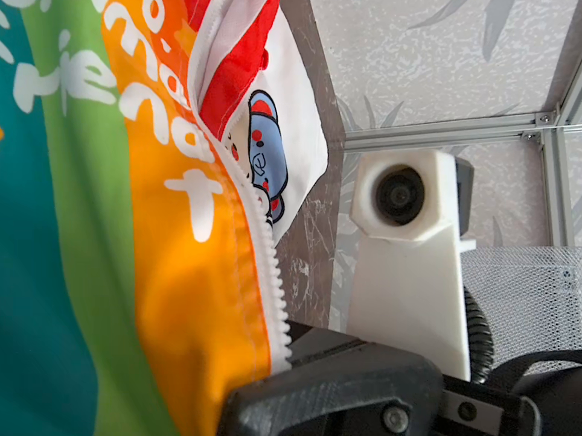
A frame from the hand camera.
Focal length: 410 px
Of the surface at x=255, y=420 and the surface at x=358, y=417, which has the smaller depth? surface at x=255, y=420
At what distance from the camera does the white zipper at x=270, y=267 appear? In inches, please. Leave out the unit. 4.5
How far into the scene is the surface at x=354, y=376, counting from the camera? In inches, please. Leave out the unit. 4.5
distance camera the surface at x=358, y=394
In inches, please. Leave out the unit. 4.6
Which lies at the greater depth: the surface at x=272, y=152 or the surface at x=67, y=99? surface at x=272, y=152
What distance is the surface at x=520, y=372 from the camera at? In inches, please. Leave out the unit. 8.3
